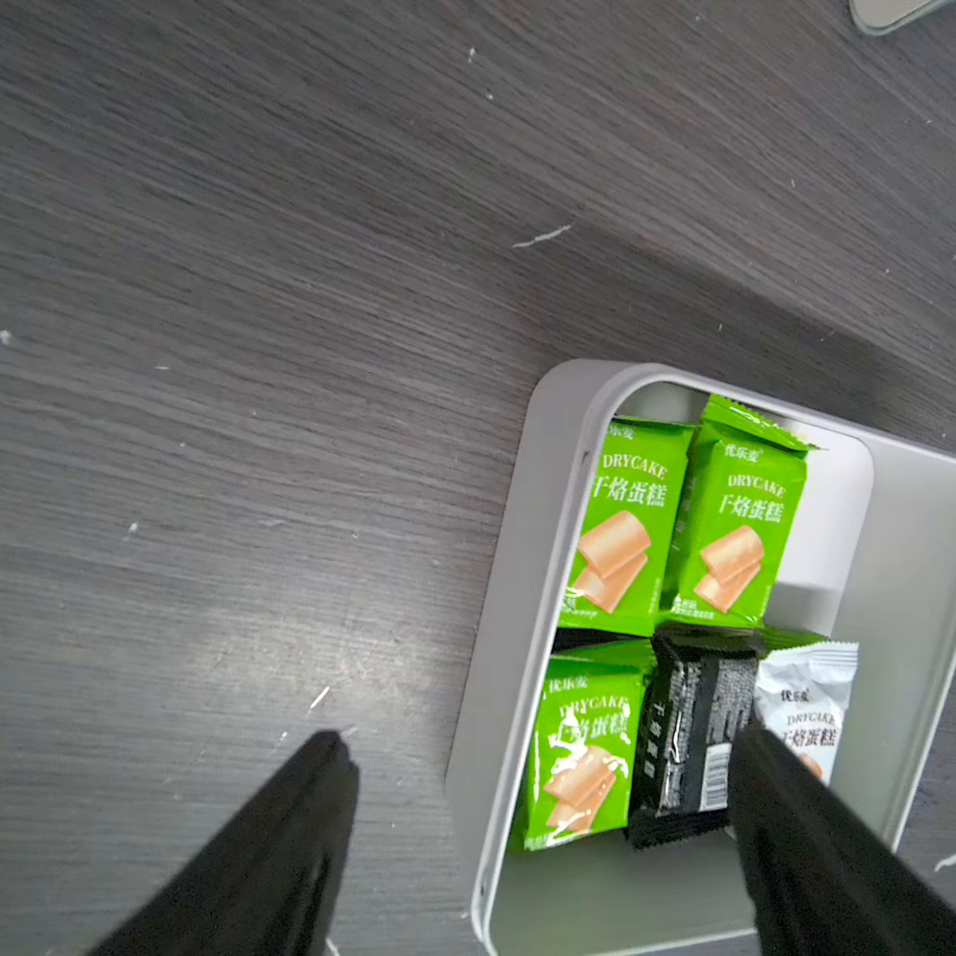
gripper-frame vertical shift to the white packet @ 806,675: down by 0.090 meters
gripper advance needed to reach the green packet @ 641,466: 0.100 meters
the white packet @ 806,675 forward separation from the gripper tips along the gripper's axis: 0.103 meters
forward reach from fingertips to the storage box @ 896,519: 0.147 meters
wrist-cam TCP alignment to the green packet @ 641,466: right by 0.040 meters and up by 0.006 meters
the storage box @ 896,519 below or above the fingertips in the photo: above
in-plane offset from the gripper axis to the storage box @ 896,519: right by 0.172 meters and down by 0.044 meters
